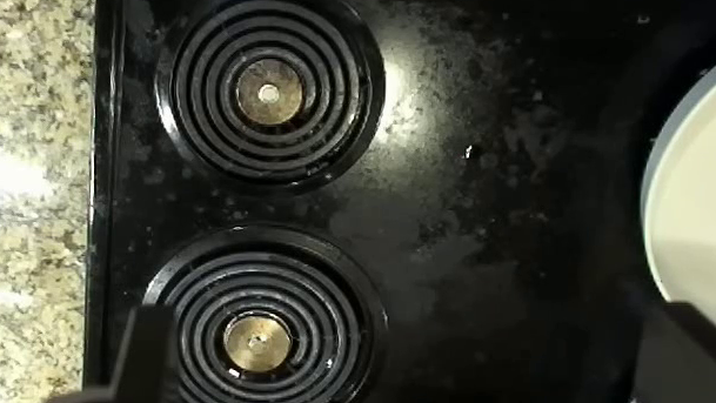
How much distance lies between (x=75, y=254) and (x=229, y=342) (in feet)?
0.570

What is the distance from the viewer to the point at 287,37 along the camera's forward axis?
696 mm

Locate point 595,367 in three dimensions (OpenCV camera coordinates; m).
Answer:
(0.222, 0.158, 0.840)

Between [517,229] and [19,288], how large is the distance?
480mm

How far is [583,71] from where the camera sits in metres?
0.734

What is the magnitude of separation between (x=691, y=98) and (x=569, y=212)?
141 mm

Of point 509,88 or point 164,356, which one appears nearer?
point 164,356

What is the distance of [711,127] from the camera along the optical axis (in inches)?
28.60

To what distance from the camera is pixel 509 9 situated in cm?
71.2

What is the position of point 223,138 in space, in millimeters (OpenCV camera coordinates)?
(-114, -53, 724)

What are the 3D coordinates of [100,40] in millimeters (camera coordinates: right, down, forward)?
(-208, -130, 686)

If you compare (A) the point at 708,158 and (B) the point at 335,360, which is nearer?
(A) the point at 708,158

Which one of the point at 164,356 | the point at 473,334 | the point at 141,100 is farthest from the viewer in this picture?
the point at 473,334

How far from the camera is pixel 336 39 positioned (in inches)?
27.60

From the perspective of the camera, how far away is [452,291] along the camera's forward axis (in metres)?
0.804

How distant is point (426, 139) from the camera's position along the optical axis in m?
0.747

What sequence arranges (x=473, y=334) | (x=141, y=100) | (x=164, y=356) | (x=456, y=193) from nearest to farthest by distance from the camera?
(x=164, y=356), (x=141, y=100), (x=456, y=193), (x=473, y=334)

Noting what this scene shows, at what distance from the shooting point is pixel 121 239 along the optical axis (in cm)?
76.1

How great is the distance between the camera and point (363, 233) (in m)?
0.776

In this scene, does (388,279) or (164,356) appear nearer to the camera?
(164,356)

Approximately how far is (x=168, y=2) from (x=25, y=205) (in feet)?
0.830

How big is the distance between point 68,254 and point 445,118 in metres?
0.378

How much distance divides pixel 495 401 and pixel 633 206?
22.6cm
